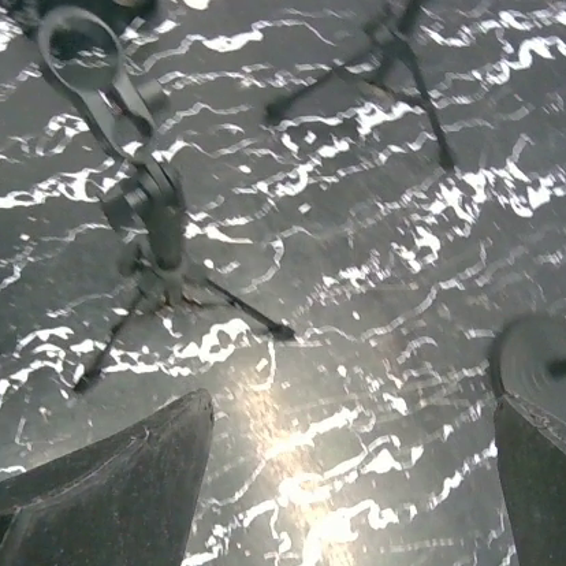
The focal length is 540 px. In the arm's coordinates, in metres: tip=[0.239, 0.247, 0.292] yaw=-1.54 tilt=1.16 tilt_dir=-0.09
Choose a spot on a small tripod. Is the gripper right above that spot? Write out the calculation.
Small tripod: at (390, 47)
Spot straight below the gripper: (252, 456)
Gap right in the picture ≈ 0.083 m
Gap up in the picture ≈ 0.319 m
Picture right, in the arm's axes = (cos(yaw), sin(yaw)) = (cos(-1.54), sin(-1.54)) = (0.031, -1.000)
Picture up, in the arm's axes = (-sin(yaw), cos(yaw)) = (1.000, 0.031)
Move = gap right * picture right + gap up * picture up = 0.083 * (0.031, -1.000) + 0.319 * (1.000, 0.031) = (0.322, -0.073) m
New position = tip + move = (0.239, 0.247) + (0.322, -0.073) = (0.561, 0.174) m
Length of the move = sqrt(0.322^2 + (-0.073)^2) = 0.330 m
Lined up (within 0.02 m)? 0.330 >= 0.02, so no
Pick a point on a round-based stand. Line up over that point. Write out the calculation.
Round-based stand: at (533, 341)
Spot straight below the gripper: (252, 456)
Gap right in the picture ≈ 0.240 m
Gap up in the picture ≈ 0.104 m
Picture right, in the arm's axes = (cos(yaw), sin(yaw)) = (cos(-1.54), sin(-1.54)) = (0.031, -1.000)
Picture up, in the arm's axes = (-sin(yaw), cos(yaw)) = (1.000, 0.031)
Move = gap right * picture right + gap up * picture up = 0.240 * (0.031, -1.000) + 0.104 * (1.000, 0.031) = (0.111, -0.237) m
New position = tip + move = (0.239, 0.247) + (0.111, -0.237) = (0.350, 0.010) m
Length of the move = sqrt(0.111^2 + (-0.237)^2) = 0.262 m
Lined up before the move (within 0.02 m)? 0.262 >= 0.02, so no
